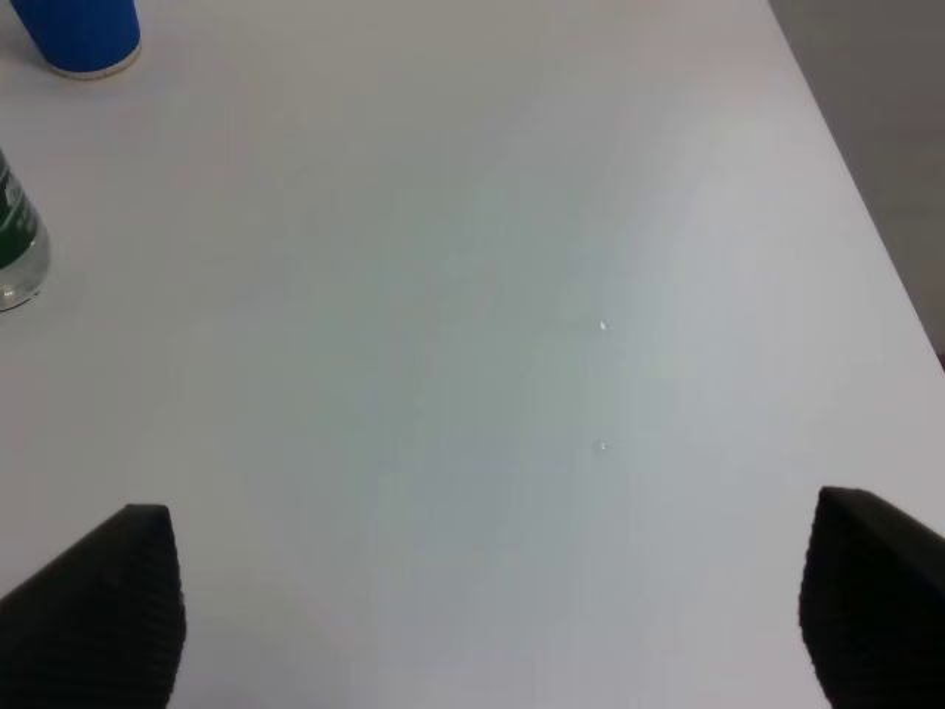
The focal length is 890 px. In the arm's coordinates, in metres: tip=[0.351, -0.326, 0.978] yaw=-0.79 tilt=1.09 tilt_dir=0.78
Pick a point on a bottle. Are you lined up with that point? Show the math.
Bottle: pixel (24, 240)
Going straight down, the gripper lands: below the picture
Error right in the picture ~ -0.212 m
Error up in the picture ~ 0.259 m
Picture right, in the arm's axes = (cos(yaw), sin(yaw)) = (cos(-0.79), sin(-0.79)) = (0.704, -0.710)
Picture up, in the arm's axes = (-sin(yaw), cos(yaw)) = (0.710, 0.704)
Move = error right * picture right + error up * picture up = -0.212 * (0.704, -0.710) + 0.259 * (0.710, 0.704) = (0.035, 0.333) m
Target = tip + move = (0.351, -0.326) + (0.035, 0.333) = (0.386, 0.007) m
Distance to move = sqrt(0.035**2 + 0.333**2) = 0.335 m
Lined up (within 0.02 m)? 0.335 >= 0.02, so no
